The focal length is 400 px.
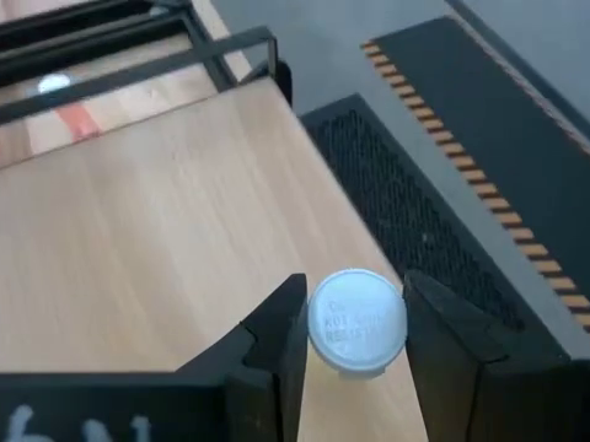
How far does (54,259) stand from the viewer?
18.6cm

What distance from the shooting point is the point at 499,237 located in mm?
1285

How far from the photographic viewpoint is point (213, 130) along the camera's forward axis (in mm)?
220

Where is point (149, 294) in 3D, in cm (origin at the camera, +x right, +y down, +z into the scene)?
(-6.4, 3.2, 17.8)

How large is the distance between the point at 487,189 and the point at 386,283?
1435 mm

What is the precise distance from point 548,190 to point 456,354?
1.572 m

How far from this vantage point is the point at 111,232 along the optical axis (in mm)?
192

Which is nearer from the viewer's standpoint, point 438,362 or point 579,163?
point 438,362

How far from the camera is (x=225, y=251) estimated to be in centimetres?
18.8

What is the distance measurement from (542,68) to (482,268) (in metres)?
1.503

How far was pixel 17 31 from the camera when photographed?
448 millimetres

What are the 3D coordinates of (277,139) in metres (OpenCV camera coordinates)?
(-0.010, -0.045, 0.218)

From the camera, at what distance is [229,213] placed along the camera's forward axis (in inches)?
7.76

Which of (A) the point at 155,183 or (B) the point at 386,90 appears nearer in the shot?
(A) the point at 155,183

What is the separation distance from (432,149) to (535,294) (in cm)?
60.5

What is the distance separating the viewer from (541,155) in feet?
4.740

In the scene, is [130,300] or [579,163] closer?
[130,300]

